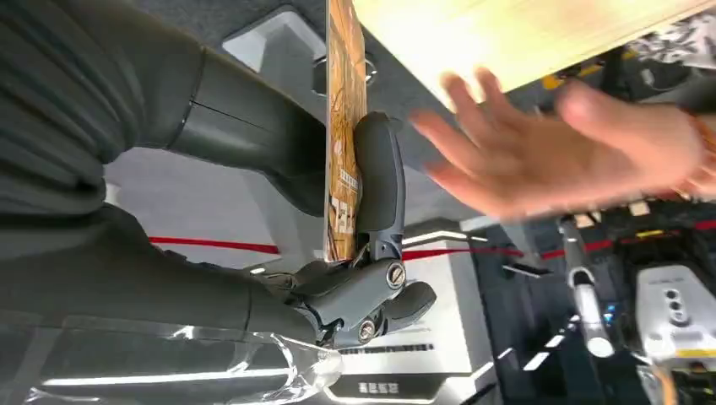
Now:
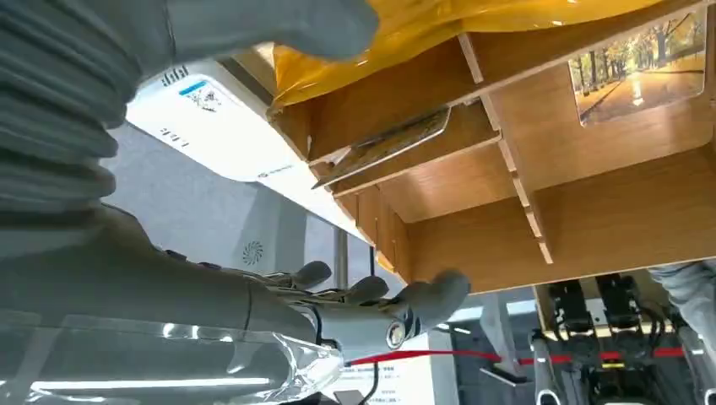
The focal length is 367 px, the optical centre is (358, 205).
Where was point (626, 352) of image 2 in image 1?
[665, 217]
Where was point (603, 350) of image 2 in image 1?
[638, 222]
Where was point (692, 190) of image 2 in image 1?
out of view
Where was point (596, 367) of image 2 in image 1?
[630, 239]
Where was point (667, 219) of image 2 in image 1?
out of view
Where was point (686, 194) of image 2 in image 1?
out of view
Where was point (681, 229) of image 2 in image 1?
out of view
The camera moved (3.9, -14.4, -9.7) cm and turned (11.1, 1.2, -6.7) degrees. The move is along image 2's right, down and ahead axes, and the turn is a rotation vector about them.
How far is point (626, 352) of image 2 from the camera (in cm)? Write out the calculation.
Match in image 1: (665, 217)
Lens distortion: small
Corrected for the turn = (665, 217) rotated by (-11.1, -1.2, 6.7) degrees = (655, 325)
Parallax in x = 655 - 626 = 29 px
Pixels from centre = 655 - 358 = 297 px
Depth = (focal length * move right - pixels from centre * move ahead) / parallax = (367 * 3.9 - 297 * (-9.7)) / 29 = (1431.3 - (-2880.9)) / 29 = 4312.2 / 29 = 148.7 cm
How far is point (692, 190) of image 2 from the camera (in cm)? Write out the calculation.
Match in image 1: out of view, so can't triangulate
Depth by eye: about 20.0 cm
